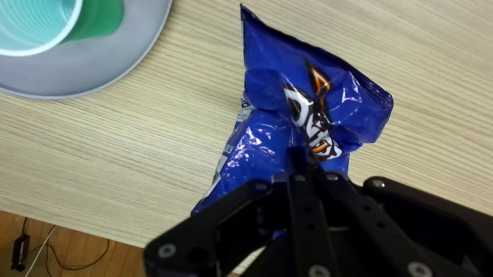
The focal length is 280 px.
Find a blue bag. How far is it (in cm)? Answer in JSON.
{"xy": [312, 101], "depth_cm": 14.7}
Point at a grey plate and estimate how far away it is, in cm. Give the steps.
Position in the image: (69, 71)
Opposite edges: (7, 91), (165, 20)
Size in pixels = √((165 - 7)² + (91 - 20)²) = 173 px
Actual size ≈ 17.8 cm
Distance from the camera = focal length · actual size / size in pixels = 280 · 17.8 / 173 = 28.8 cm
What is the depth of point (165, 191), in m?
0.340
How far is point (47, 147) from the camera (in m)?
0.318
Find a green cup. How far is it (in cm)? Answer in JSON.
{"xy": [45, 23], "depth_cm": 27.9}
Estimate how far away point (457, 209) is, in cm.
10.2
